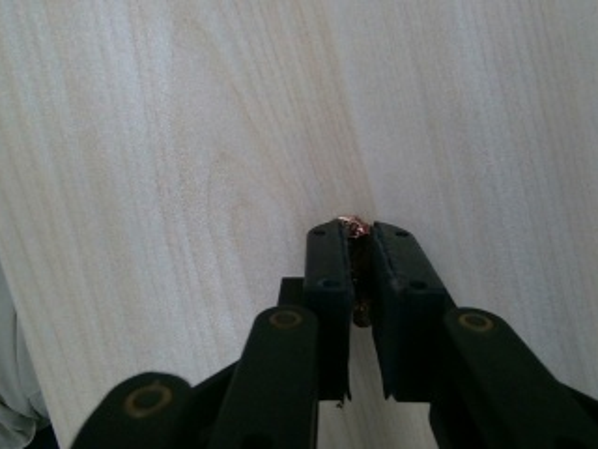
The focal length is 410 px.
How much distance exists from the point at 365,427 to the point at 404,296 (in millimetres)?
64

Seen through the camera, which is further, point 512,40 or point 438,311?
point 512,40

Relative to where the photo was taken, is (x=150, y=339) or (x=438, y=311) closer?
(x=438, y=311)

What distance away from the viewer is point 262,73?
0.109 meters

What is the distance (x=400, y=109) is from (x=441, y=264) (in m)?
0.043

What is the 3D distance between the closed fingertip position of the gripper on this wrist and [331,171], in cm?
2.1

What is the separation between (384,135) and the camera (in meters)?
0.108

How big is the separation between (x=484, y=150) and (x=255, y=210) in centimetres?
6.4

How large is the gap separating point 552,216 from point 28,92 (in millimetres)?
146

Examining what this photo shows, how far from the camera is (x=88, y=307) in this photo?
0.117 meters

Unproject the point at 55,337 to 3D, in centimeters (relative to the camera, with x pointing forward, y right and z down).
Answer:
(11.8, -6.9, 3.2)

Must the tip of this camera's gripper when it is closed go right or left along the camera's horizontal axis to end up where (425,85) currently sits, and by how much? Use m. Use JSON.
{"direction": "right", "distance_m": 0.020}

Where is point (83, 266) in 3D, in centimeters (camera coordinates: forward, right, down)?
(11.6, -6.0, 1.2)

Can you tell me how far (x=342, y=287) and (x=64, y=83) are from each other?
0.314 feet

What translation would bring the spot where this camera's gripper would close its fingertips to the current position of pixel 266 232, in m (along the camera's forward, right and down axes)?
(0.000, -0.022, -0.004)

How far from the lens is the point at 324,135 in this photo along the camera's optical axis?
0.109 metres

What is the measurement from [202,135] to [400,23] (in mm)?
60

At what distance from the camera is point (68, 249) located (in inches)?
4.56

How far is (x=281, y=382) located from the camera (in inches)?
2.18

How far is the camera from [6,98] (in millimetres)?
113

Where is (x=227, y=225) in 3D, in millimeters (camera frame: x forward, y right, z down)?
(113, -20, 0)

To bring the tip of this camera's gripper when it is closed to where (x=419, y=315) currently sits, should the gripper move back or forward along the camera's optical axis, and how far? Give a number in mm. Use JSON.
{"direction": "back", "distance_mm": 42}

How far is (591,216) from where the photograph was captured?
10.6cm

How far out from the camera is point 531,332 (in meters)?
0.110
